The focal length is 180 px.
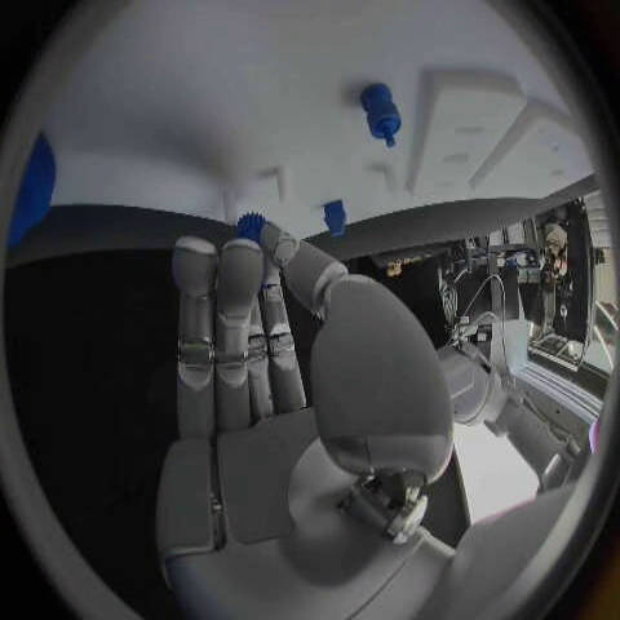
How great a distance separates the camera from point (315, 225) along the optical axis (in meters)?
0.210

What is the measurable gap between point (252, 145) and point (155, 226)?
0.118 m

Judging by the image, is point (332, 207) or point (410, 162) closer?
point (410, 162)

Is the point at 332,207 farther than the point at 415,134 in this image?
Yes

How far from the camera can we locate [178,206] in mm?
98

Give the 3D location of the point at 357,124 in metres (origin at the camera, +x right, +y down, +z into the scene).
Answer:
(0.026, -0.074, 0.066)

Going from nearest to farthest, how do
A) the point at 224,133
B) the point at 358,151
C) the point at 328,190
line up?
1. the point at 224,133
2. the point at 358,151
3. the point at 328,190

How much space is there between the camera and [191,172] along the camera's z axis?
2.92 inches

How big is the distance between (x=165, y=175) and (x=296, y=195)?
9.6 cm

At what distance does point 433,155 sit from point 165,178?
0.164 metres

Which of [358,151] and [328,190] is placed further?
[328,190]

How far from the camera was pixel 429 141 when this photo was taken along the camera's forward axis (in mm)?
67

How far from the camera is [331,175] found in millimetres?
109

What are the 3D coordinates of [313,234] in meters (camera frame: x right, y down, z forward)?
(0.013, -0.087, 0.243)

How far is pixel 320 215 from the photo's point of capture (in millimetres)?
180

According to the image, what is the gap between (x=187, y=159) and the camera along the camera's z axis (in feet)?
0.211

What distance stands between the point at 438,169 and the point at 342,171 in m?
0.076

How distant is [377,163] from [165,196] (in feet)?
0.467

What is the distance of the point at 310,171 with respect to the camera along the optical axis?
0.102m

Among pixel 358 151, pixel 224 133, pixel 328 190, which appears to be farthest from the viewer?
pixel 328 190

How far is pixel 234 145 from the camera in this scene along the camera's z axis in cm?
6.8

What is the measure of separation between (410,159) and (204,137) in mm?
124

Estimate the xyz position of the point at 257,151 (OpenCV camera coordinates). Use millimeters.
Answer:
(-25, -67, 77)
